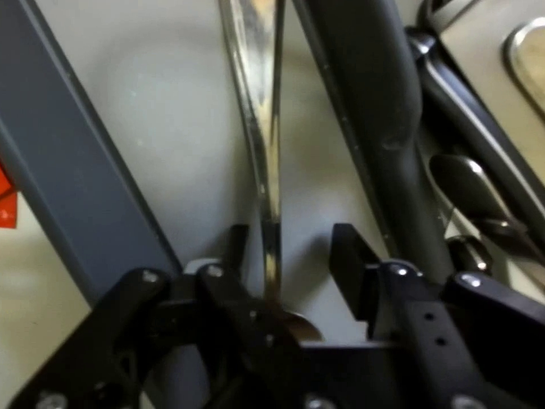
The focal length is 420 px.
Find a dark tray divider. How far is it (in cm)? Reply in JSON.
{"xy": [369, 113], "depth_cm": 15.0}
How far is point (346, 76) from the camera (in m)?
0.151
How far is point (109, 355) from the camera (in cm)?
8.9
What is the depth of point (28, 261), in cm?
17.9
